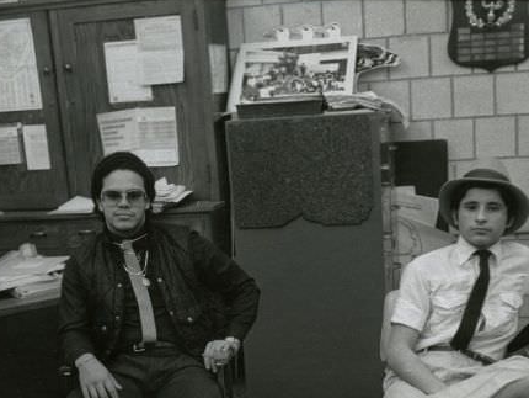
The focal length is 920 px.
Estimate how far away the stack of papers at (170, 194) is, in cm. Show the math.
Opposite edges: (155, 192), (192, 192)
Real size ≈ 16.5 cm
Size in the image = 192 − 155 = 37 px
Distance from the camera = focal length × real size ÷ size in the image = 920 × 16.5 ÷ 37 = 410.3 cm
